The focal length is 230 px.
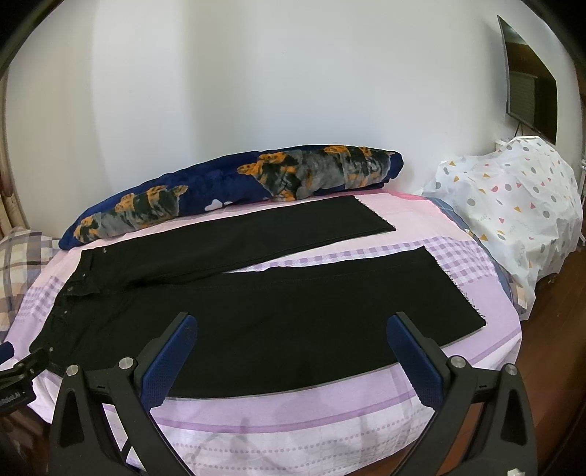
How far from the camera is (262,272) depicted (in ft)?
1.161

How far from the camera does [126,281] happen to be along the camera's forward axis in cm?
32.7

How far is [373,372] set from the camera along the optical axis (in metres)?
0.210

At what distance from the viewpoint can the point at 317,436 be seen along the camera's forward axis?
0.520 feet

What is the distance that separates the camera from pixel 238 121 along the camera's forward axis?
1.814ft

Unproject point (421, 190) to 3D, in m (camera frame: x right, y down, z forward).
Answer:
(0.503, -0.222, 0.748)

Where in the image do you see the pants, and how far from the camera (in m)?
[278, 322], 0.274 m

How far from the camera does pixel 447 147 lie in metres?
0.662

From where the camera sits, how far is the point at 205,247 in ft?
1.349

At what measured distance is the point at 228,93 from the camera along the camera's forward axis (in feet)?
1.648

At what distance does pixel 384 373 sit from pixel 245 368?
0.505ft

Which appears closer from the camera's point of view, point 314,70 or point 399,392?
point 399,392

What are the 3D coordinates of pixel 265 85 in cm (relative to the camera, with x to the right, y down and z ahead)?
(-6.9, -44.8, 50.5)

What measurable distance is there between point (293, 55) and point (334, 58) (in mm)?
118

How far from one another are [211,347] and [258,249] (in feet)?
0.664

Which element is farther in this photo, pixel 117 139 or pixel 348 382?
pixel 117 139

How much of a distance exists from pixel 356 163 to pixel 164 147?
55.3 cm

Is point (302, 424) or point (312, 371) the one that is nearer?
point (302, 424)
